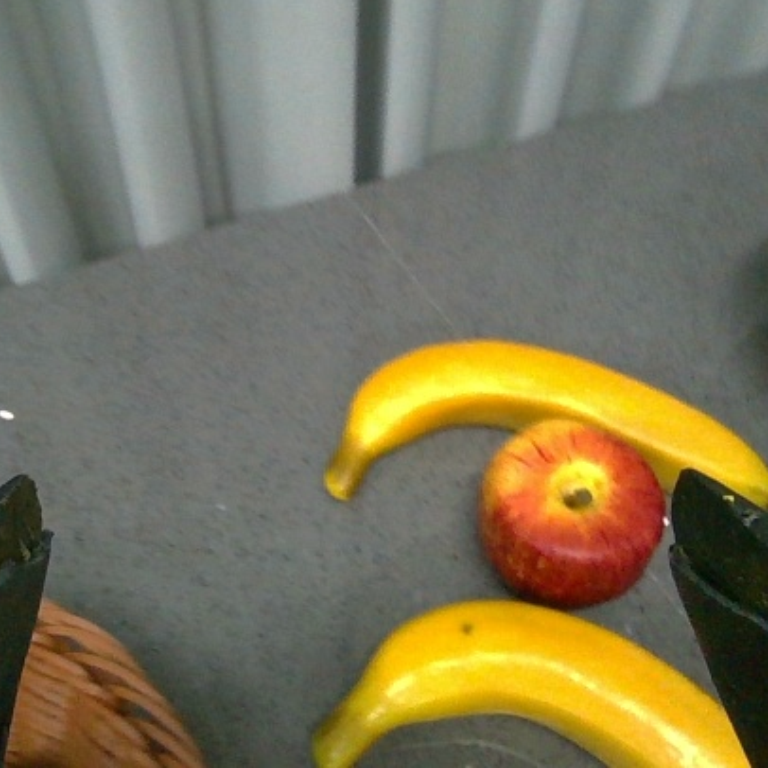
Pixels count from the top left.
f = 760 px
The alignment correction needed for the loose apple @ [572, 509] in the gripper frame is 0.102 m to the right and 0.129 m down.
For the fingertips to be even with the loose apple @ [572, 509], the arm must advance 0.130 m.
